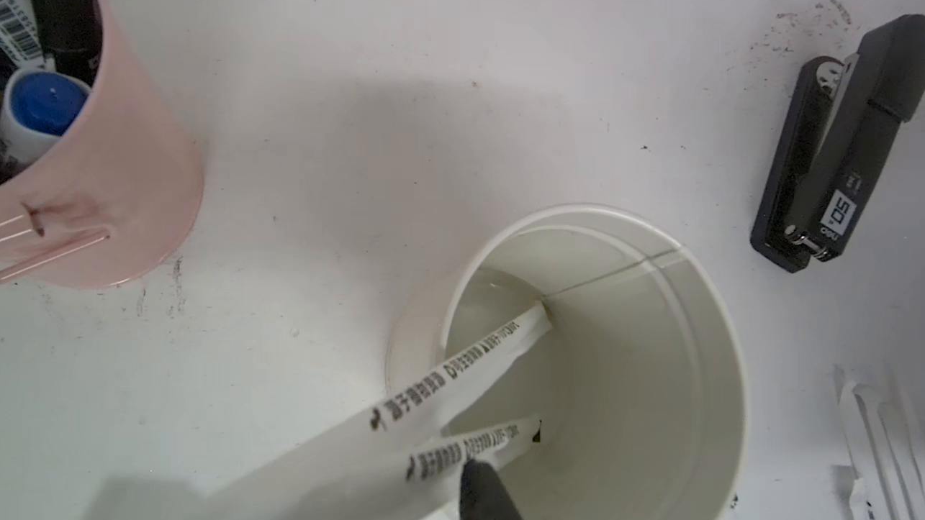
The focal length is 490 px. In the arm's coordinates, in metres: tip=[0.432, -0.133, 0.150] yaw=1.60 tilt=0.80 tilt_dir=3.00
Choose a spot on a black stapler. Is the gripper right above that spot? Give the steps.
Black stapler: pixel (857, 95)
Spot straight below the gripper: (355, 427)
Gap right in the picture: about 0.278 m
Gap up in the picture: about 0.164 m
Picture right, in the arm's axes = (cos(yaw), sin(yaw)) = (cos(1.60), sin(1.60)) = (-0.029, 1.000)
Picture up, in the arm's axes = (-sin(yaw), cos(yaw)) = (-1.000, -0.029)
Move = gap right * picture right + gap up * picture up = 0.278 * (-0.029, 1.000) + 0.164 * (-1.000, -0.029) = (-0.172, 0.273) m
New position = tip + move = (0.432, -0.133) + (-0.172, 0.273) = (0.260, 0.140) m
Length of the move = sqrt((-0.172)^2 + 0.273^2) = 0.323 m
Lined up (within 0.02 m)? 0.323 >= 0.02, so no
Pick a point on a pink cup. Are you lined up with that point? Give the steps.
Pink cup: pixel (90, 217)
Spot straight below the gripper: (355, 427)
Gap right in the picture: about -0.094 m
Gap up in the picture: about 0.067 m
Picture right, in the arm's axes = (cos(yaw), sin(yaw)) = (cos(1.60), sin(1.60)) = (-0.029, 1.000)
Picture up, in the arm's axes = (-sin(yaw), cos(yaw)) = (-1.000, -0.029)
Move = gap right * picture right + gap up * picture up = -0.094 * (-0.029, 1.000) + 0.067 * (-1.000, -0.029) = (-0.064, -0.096) m
New position = tip + move = (0.432, -0.133) + (-0.064, -0.096) = (0.368, -0.229) m
Length of the move = sqrt((-0.064)^2 + (-0.096)^2) = 0.115 m
Lined up (within 0.02 m)? 0.115 >= 0.02, so no
